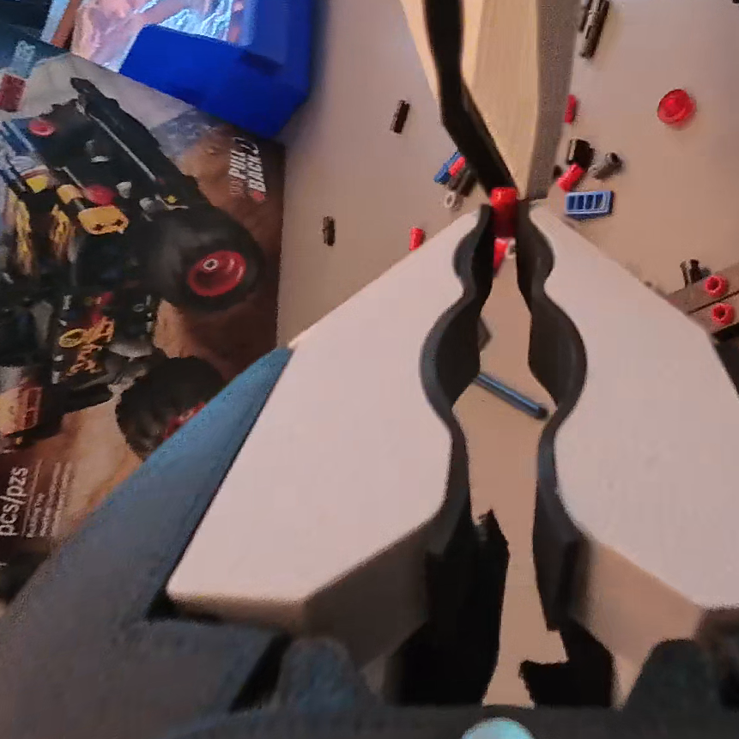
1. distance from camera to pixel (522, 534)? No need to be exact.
The camera is 0.22 metres from pixel (522, 534).
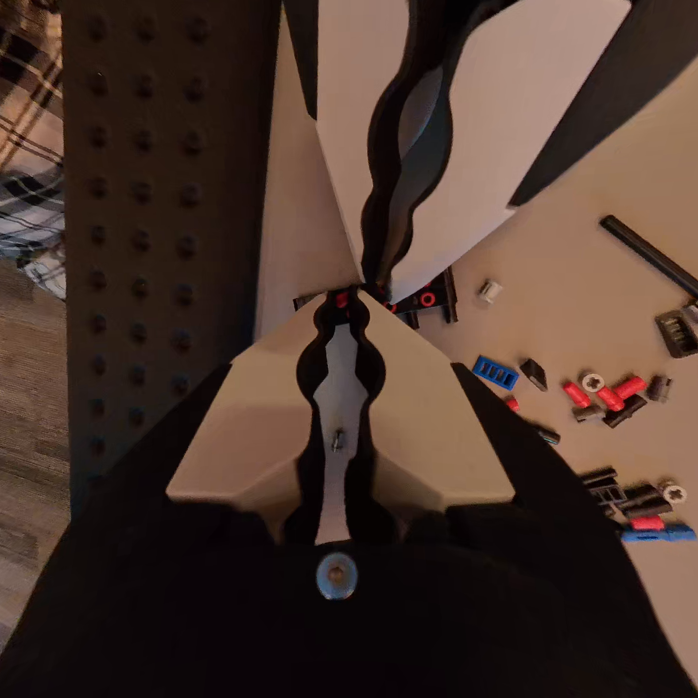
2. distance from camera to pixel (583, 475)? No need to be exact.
The camera is 0.16 metres from pixel (583, 475).
